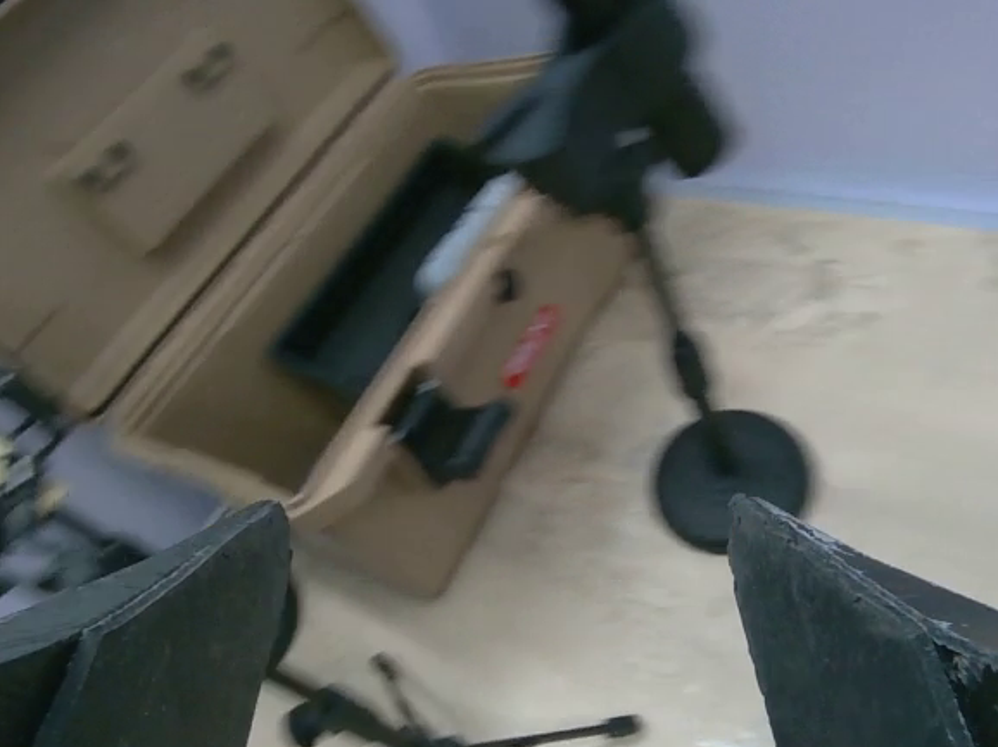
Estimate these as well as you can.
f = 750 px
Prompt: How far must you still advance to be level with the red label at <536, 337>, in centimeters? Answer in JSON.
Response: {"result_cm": 37.0}

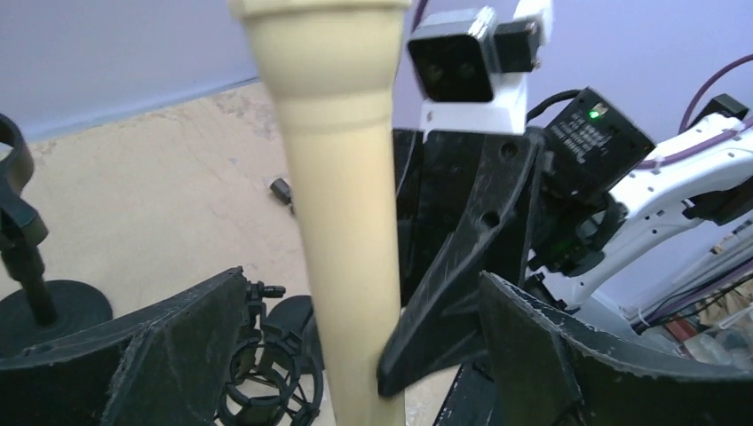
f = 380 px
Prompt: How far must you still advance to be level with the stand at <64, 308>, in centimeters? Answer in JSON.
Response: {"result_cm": 12.1}

